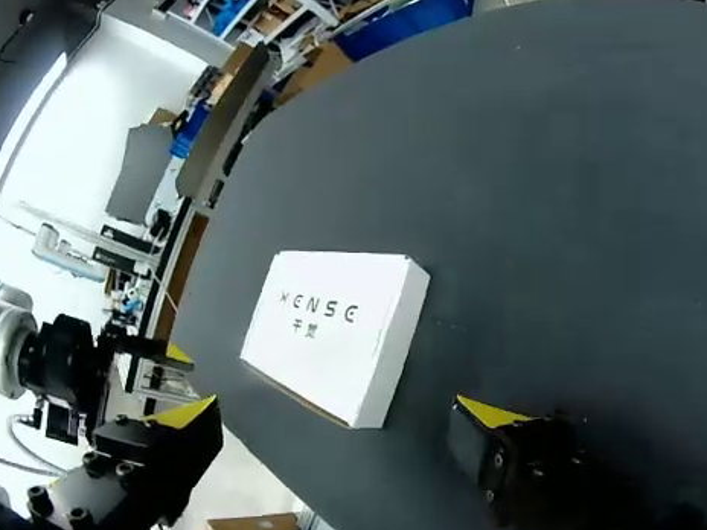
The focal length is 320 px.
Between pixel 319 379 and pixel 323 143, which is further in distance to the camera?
pixel 323 143

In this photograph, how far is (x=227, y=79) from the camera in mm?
2084

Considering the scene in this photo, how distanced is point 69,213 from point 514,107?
3.486m

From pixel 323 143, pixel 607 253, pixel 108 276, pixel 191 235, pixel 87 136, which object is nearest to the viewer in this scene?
pixel 607 253

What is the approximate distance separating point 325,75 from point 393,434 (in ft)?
7.046

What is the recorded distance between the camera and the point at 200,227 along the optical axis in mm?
1460

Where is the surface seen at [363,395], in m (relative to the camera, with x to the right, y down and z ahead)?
(0.008, 0.100, 0.233)

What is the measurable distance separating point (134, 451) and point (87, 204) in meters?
3.445

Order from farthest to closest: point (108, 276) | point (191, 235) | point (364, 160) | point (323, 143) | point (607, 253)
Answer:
point (108, 276)
point (191, 235)
point (323, 143)
point (364, 160)
point (607, 253)

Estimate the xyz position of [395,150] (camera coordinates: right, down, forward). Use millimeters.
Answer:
(52, -142, 376)

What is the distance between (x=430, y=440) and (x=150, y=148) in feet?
10.799

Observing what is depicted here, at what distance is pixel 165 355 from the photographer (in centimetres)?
29.7

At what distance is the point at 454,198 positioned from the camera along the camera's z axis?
0.290 m

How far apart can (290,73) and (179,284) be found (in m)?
2.280

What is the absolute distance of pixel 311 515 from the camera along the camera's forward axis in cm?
100.9

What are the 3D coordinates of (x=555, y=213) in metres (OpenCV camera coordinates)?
(0.159, -0.043, 0.215)

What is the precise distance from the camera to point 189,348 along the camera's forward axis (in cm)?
59.4

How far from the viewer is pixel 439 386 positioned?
9.09 inches

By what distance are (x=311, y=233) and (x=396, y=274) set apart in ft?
0.671

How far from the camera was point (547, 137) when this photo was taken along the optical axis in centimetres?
23.8

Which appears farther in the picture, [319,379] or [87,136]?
[87,136]

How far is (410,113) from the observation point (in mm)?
383

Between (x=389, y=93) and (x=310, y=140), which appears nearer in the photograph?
(x=389, y=93)
